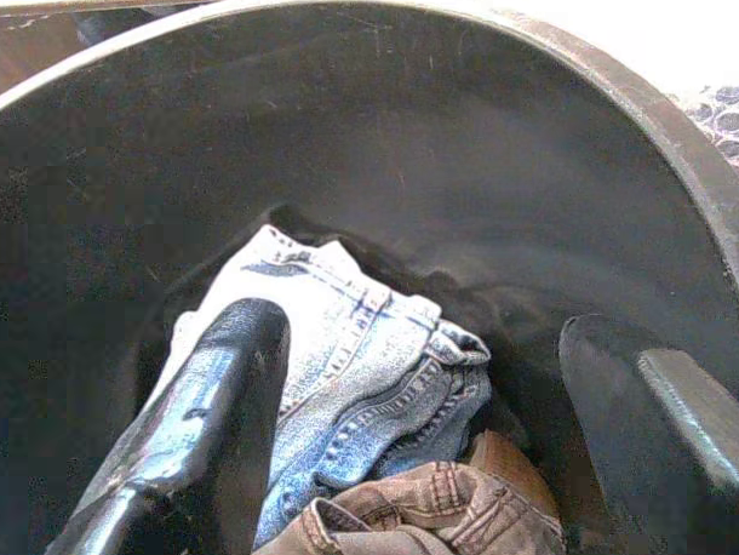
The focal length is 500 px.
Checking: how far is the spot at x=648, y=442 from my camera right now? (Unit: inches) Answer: 2.7
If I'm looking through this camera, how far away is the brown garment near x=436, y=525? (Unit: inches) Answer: 9.0
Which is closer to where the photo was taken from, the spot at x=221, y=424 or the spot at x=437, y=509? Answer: spot at x=221, y=424
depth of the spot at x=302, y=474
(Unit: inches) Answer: 9.9
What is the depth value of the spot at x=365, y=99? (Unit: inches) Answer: 9.1
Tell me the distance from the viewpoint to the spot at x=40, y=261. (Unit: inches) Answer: 10.4
